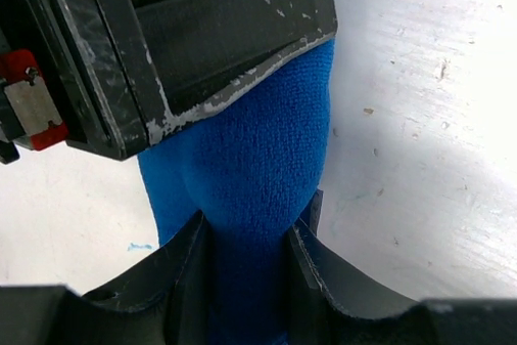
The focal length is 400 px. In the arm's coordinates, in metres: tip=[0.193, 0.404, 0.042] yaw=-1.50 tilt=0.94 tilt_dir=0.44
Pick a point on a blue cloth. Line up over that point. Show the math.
Blue cloth: pixel (246, 167)
Going straight down, the gripper lands at: (278, 213)
Offset right in the image ≈ 0.015 m (as if seen from straight overhead; perspective puts the point's pixel left of the landing spot)
Offset up in the image ≈ 0.020 m
Image right, in the arm's axes = (cos(yaw), sin(yaw)) = (cos(-1.50), sin(-1.50)) = (0.071, -0.997)
Image up, in the arm's axes = (-sin(yaw), cos(yaw)) = (0.997, 0.071)
Move = offset right × image right + offset up × image up = 0.015 × (0.071, -0.997) + 0.020 × (0.997, 0.071) = (0.021, -0.014) m
Target = tip + move = (0.193, 0.404) + (0.021, -0.014) = (0.214, 0.390) m
Distance to move = √(0.021² + (-0.014)²) = 0.025 m
Lined up to begin with (within 0.02 m)? 0.025 ≥ 0.02, so no
